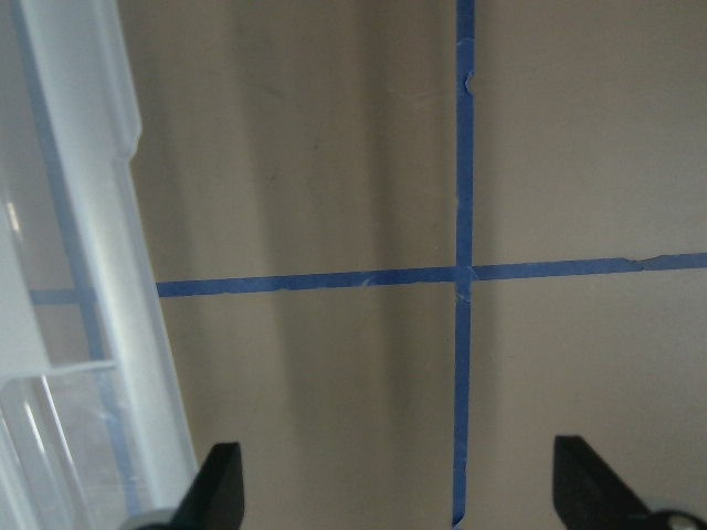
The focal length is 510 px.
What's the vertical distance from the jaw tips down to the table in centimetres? 17.4
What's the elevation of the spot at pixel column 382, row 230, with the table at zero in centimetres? 0.0
